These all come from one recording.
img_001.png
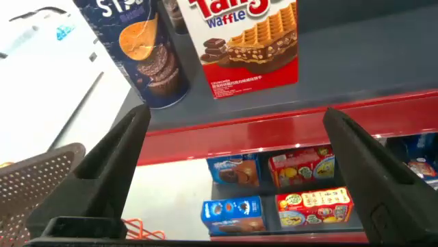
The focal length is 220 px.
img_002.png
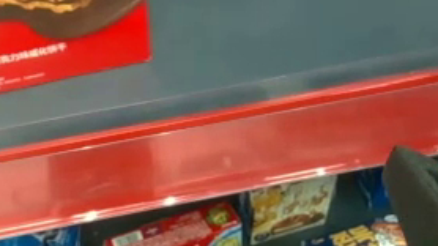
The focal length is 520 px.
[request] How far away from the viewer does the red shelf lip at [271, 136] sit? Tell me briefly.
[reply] Its depth is about 23.7 centimetres.
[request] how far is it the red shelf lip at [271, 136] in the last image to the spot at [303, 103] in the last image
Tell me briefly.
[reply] roughly 1.9 centimetres
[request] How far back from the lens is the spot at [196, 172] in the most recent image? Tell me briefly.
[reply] Close to 23.4 centimetres.
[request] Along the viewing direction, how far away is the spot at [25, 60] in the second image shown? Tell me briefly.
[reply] I'd say 22.8 centimetres.
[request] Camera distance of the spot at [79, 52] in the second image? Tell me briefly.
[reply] 23.5 centimetres, roughly.
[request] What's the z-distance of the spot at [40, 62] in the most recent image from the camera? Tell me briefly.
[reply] Roughly 23.1 centimetres.
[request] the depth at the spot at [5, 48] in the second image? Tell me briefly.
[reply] It's roughly 22.2 centimetres from the lens.
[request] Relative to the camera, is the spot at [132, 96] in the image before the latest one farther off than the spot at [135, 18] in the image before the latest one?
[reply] yes
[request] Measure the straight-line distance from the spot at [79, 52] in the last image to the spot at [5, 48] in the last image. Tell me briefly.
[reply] Around 3.3 centimetres, point to point.
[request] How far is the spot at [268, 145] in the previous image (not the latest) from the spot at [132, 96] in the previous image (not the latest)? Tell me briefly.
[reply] Around 20.6 centimetres.
